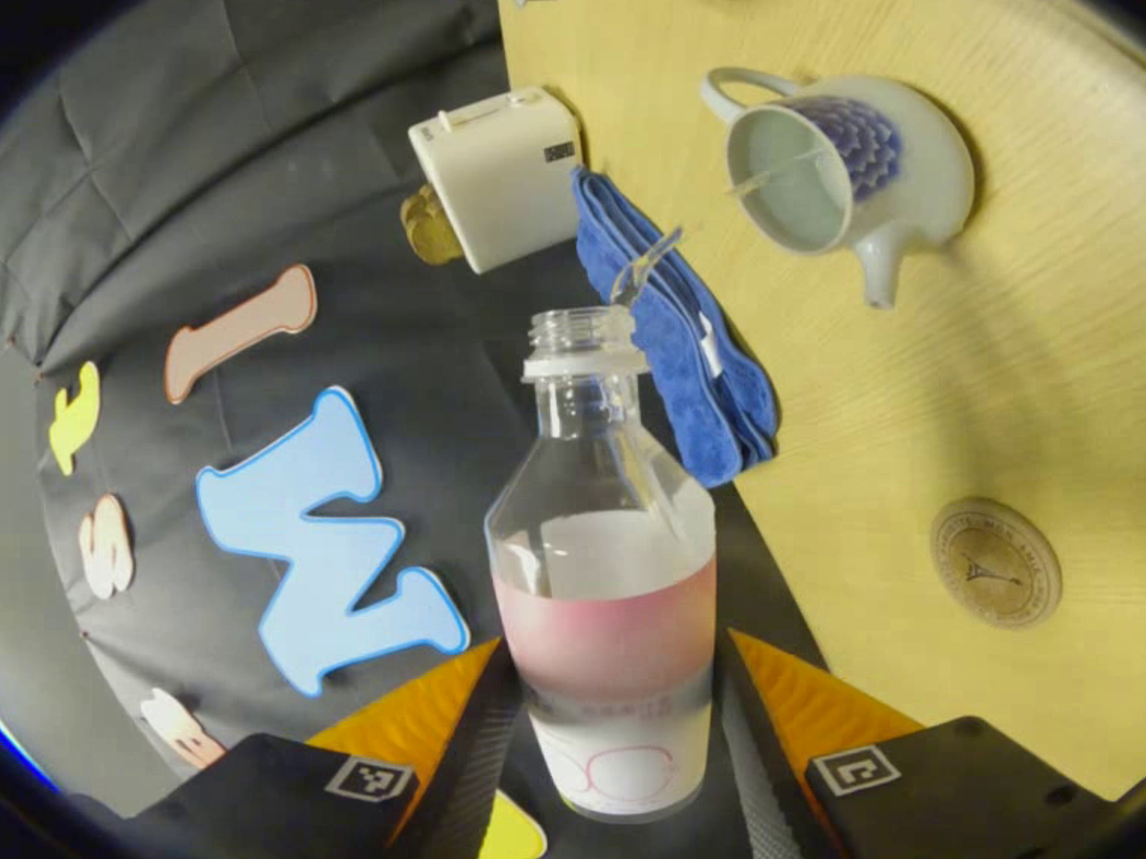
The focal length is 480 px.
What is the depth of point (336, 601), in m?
0.49
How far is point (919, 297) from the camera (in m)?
0.19
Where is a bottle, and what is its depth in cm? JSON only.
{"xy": [603, 513], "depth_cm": 10.1}
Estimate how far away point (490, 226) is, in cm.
48.1
